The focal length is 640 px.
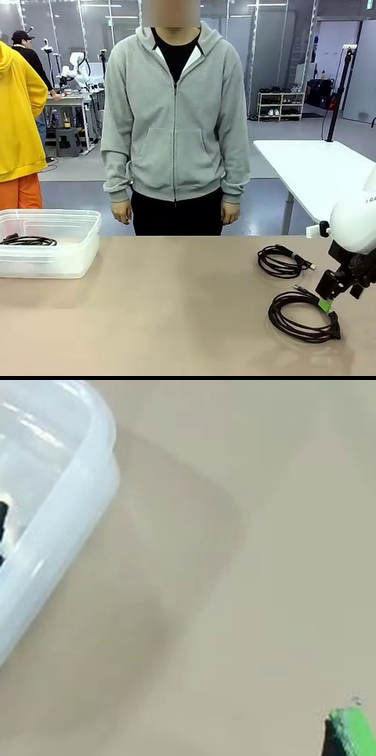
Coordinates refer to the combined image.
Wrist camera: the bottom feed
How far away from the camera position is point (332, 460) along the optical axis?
485 mm

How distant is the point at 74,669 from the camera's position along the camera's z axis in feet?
1.59

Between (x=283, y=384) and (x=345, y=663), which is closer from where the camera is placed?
(x=345, y=663)

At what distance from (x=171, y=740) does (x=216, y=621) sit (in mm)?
95

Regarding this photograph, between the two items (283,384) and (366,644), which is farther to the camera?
(283,384)

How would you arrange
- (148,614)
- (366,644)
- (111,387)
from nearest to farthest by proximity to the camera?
(366,644), (148,614), (111,387)

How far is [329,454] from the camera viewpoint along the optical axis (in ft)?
1.59

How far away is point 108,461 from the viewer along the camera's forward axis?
1.439 feet

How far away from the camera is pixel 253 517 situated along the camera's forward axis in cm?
48.6

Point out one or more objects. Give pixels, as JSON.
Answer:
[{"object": "clear tub", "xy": [44, 554]}]

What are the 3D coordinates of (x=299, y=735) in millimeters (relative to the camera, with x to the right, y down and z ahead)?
(81, 121, 446)

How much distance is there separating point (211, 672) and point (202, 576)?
0.240 feet

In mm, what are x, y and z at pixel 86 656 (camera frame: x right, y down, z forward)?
(-78, 69, 484)

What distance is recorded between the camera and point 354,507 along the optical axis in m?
0.47

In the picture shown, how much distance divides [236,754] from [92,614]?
0.15 m

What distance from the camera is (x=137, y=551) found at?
1.625 ft

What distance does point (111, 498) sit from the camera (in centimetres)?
50.6

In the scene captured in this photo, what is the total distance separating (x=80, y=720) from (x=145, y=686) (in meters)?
0.06
